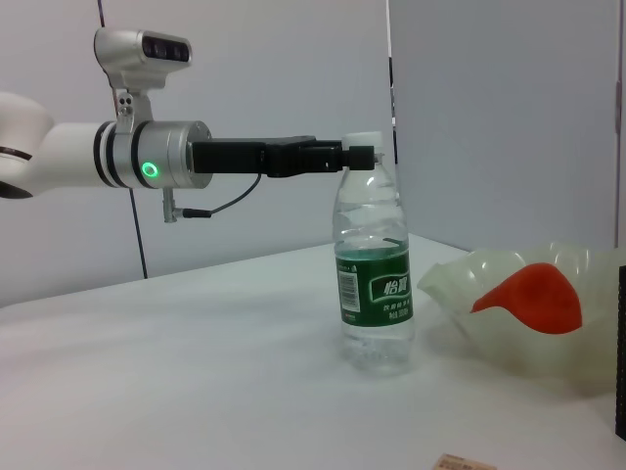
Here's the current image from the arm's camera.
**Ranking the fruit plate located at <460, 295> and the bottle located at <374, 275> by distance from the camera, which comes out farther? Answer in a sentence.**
In this photo, of the fruit plate located at <460, 295> and the bottle located at <374, 275>, the more distant one is the fruit plate.

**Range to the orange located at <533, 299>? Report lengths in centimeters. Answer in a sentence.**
The estimated depth of the orange located at <533, 299> from the camera is 47.6 centimeters.

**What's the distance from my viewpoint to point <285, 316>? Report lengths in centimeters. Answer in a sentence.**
Point <285, 316> lies at roughly 63.1 centimeters from the camera.

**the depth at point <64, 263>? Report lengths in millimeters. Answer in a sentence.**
From the lens, point <64, 263> is about 811 millimeters away.

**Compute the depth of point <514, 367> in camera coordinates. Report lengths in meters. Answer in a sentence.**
The distance from the camera to point <514, 367> is 0.467 meters.

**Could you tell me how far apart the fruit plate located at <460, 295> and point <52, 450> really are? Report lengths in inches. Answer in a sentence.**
distance from the fruit plate located at <460, 295> to point <52, 450> is roughly 14.3 inches

